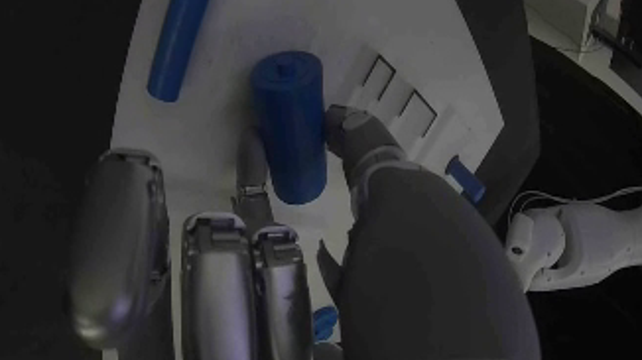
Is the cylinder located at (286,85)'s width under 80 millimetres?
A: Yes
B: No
A

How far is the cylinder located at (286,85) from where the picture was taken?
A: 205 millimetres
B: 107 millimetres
B

